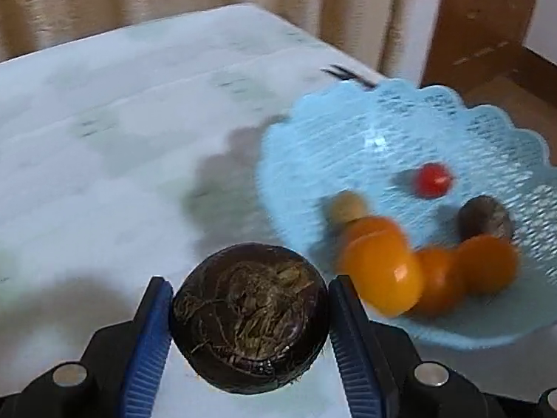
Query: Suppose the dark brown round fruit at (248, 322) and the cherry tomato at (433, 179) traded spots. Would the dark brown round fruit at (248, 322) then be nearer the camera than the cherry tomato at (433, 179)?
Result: no
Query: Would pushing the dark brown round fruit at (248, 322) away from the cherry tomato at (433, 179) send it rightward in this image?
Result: no
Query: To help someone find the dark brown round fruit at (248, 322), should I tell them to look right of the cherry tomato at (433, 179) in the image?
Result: no
